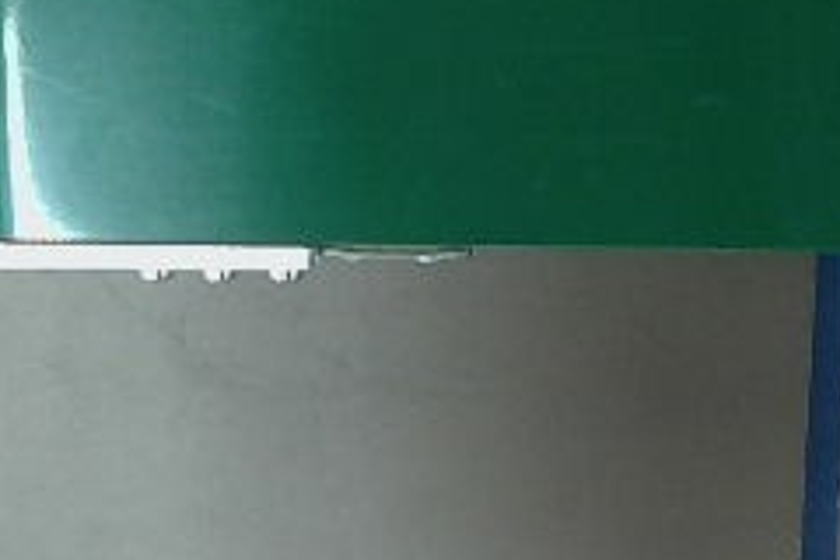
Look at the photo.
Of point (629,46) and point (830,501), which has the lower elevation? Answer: point (830,501)
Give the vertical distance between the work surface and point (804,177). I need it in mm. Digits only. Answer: 72
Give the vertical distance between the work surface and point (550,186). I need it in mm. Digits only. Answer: 72
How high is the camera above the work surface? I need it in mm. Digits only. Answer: 411
